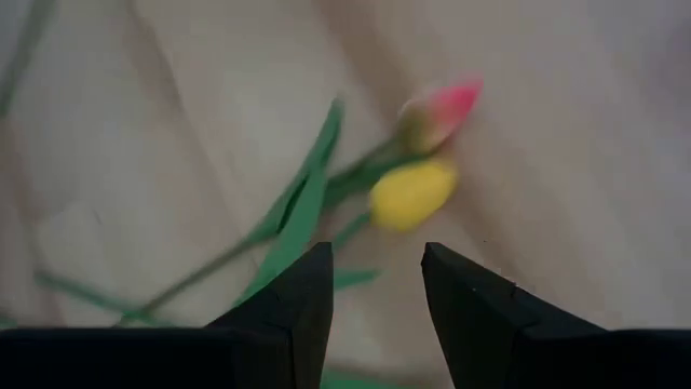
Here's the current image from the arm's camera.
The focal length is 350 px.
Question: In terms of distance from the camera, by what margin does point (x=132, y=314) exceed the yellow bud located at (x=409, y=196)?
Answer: around 1.6 inches

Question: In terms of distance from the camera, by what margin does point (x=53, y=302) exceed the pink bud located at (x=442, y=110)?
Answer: around 1.6 inches

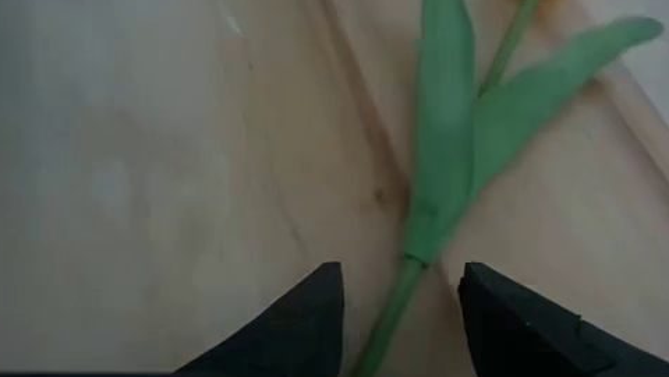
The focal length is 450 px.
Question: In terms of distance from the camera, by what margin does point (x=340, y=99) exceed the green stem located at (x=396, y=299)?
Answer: around 1.0 inches

